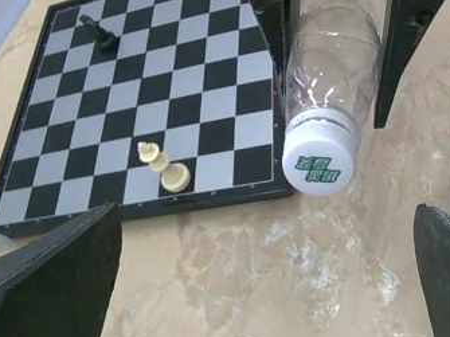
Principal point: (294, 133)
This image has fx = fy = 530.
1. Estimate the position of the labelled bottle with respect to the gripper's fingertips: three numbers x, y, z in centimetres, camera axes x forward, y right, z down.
(8.3, 2.5, -5.1)
